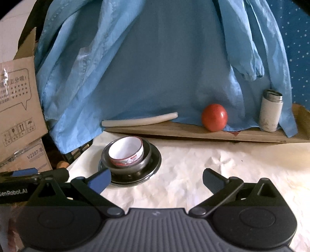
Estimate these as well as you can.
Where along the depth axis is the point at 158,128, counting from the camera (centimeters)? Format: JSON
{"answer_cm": 39}
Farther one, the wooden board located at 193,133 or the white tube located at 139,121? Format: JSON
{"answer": "white tube"}
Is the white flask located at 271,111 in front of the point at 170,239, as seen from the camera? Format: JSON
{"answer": false}
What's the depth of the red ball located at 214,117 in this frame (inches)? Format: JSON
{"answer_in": 12}
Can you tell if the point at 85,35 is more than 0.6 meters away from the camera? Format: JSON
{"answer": false}
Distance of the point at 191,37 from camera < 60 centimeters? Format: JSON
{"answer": true}
